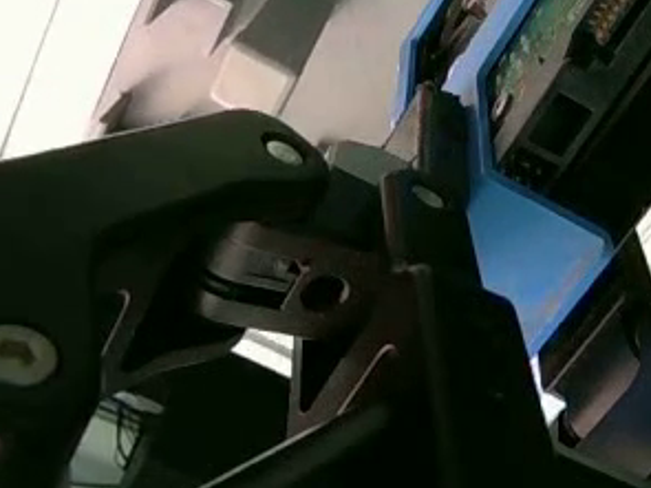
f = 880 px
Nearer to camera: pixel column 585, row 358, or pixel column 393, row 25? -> pixel column 585, row 358
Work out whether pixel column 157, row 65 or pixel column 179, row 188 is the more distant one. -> pixel column 157, row 65
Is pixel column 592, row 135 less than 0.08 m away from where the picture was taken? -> nope
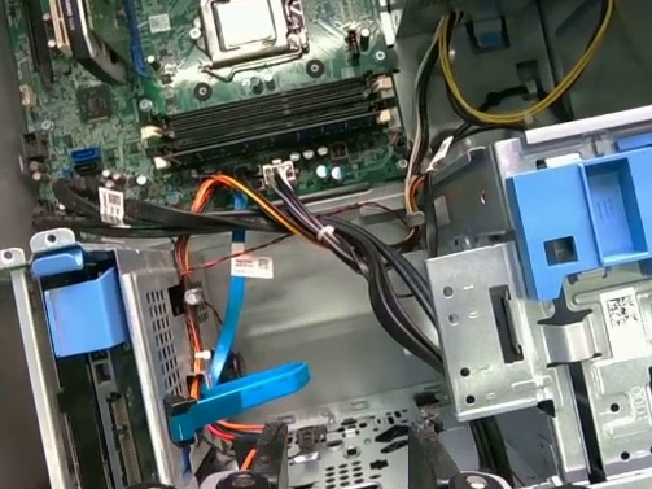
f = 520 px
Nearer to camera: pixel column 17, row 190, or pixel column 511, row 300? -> pixel column 511, row 300
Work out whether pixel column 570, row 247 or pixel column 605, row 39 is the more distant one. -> pixel column 605, row 39
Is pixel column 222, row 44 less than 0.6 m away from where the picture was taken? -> yep
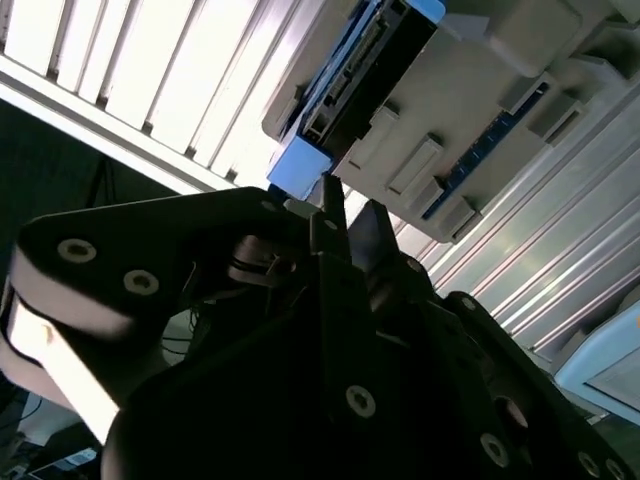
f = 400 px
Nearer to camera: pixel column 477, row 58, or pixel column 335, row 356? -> pixel column 335, row 356
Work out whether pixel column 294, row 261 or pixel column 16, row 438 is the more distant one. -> pixel column 16, row 438
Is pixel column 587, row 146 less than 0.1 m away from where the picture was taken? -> nope
